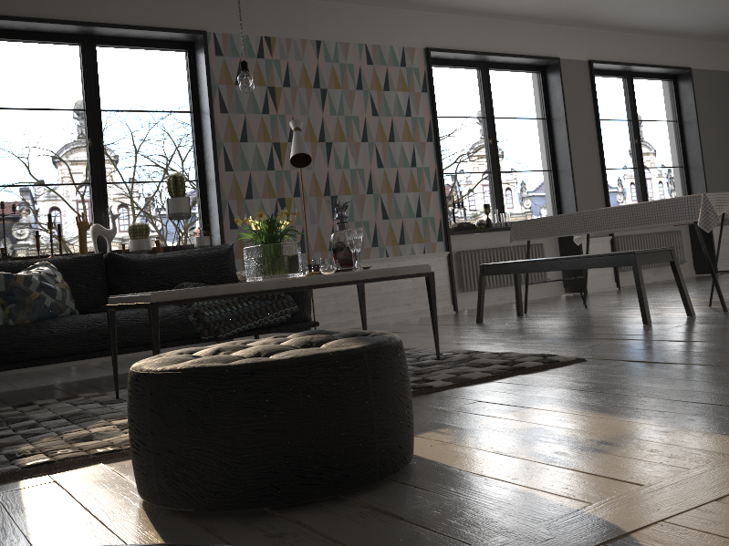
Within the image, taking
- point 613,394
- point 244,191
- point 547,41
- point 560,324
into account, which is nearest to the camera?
point 613,394

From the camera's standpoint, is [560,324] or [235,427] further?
[560,324]

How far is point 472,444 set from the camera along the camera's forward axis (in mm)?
2299

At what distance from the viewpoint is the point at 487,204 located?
324 inches

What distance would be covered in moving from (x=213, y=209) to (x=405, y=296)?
1997mm

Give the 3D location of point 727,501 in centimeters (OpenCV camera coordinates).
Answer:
(71, 44, 160)

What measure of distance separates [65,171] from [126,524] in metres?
36.5

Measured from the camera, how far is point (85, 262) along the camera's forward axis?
5.05m

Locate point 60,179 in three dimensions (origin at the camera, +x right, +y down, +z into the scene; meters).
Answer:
(-13.40, -4.16, 35.65)

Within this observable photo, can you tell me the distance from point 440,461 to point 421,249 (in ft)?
18.4

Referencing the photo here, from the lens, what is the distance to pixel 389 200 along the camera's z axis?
7531 mm

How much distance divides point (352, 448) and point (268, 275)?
2.15 meters

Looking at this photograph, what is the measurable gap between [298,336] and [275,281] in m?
1.34

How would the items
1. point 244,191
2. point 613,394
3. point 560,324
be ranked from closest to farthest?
point 613,394 < point 560,324 < point 244,191

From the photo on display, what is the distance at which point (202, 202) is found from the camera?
6.79 meters

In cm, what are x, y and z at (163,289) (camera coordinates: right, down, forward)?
(-128, 10, 522)

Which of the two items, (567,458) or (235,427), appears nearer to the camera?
(235,427)

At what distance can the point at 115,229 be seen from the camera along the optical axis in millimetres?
6287

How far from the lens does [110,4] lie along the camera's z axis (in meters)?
6.26

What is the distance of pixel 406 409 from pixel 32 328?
2.98m

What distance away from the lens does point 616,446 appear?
2108 mm

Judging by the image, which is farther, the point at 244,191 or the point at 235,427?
the point at 244,191

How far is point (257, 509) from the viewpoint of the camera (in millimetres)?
1908
